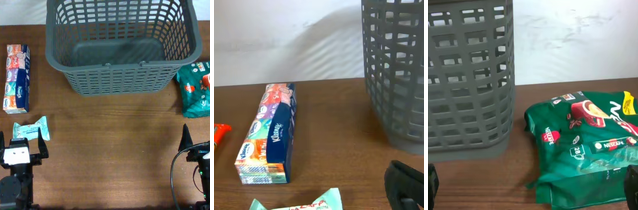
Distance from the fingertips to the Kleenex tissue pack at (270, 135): 0.212 metres.
